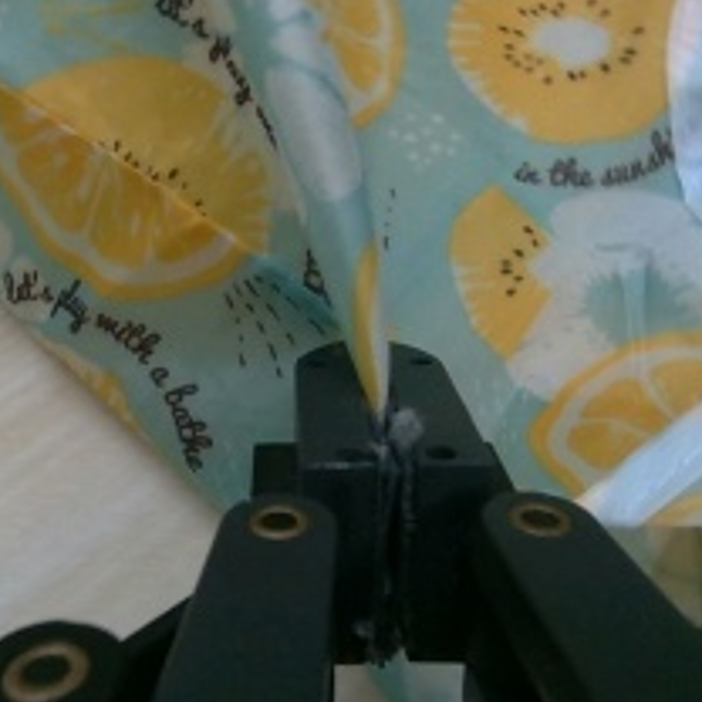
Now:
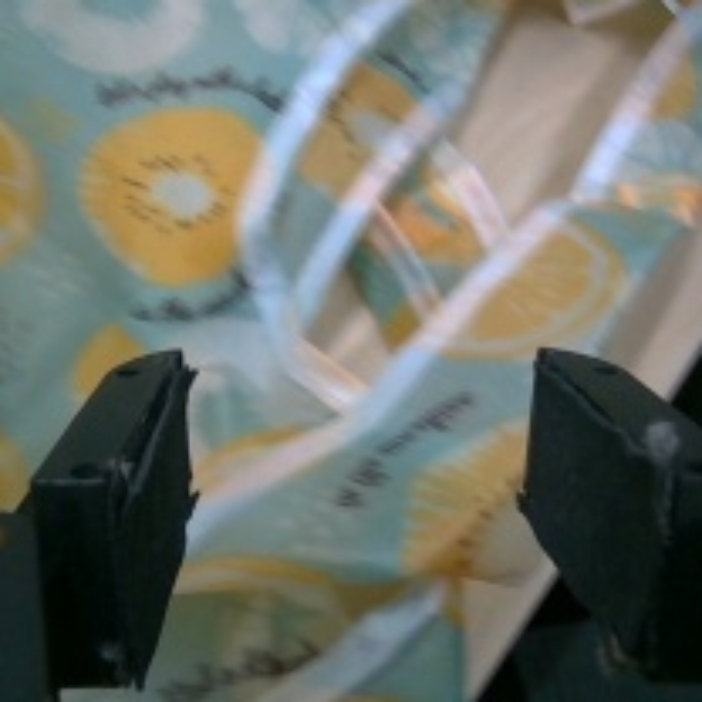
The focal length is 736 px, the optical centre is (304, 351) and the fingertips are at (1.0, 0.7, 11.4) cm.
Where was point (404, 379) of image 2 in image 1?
out of view
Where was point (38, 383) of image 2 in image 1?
[413, 256]
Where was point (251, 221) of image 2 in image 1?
[676, 68]
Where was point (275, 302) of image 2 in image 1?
out of view
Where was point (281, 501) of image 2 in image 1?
out of view
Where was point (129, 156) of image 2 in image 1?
[506, 3]
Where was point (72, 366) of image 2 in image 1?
[450, 236]
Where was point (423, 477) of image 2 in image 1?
out of view
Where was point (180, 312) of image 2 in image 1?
[577, 177]
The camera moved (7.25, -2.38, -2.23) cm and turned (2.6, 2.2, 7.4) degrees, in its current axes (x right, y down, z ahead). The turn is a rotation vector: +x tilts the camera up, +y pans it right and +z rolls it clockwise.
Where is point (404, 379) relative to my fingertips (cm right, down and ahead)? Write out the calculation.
Same point in image 1: out of view, so can't triangulate
Estimated depth: about 14.3 cm
Right of the camera = (x - centre x) * depth / focal length = (404 - 304) * 14.3 / 736 = 1.9 cm
Down from the camera = (y - centre y) * depth / focal length = (379 - 351) * 14.3 / 736 = 0.5 cm
Offset = (right, down, depth) - fingertips = (1.9, 0.5, 14.3) - (1.0, 0.7, 11.4) = (0.9, -0.2, 2.9) cm
If I closed now, would that point be between the fingertips? no
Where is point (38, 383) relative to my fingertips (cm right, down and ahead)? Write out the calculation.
Same point in image 1: (413, 256)
Lens distortion: small
Without the rotation = (413, 256) rotated by (-2.6, -2.2, -7.4) degrees = (373, 279)
Disparity in x = 373 - 38 = 335 px
Pixels from centre = 373 - 304 = 69 px
Depth = (focal length * move right - pixels from centre * move ahead) / disparity = (736 * 7.25 - 69 * (-2.23)) / 335 = (5336 - (-153.87)) / 335 = 5489.87 / 335 = 16.4 cm
Right of the camera = (x - centre x) * depth / focal length = (38 - 304) * 16.4 / 736 = -5.9 cm
Down from the camera = (y - centre y) * depth / focal length = (383 - 351) * 16.4 / 736 = 0.7 cm
Offset = (right, down, depth) - fingertips = (-5.9, 0.7, 16.4) - (1.0, 0.7, 11.4) = (-6.9, 0.0, 5.0) cm
If I closed now, would that point be between the fingertips? no
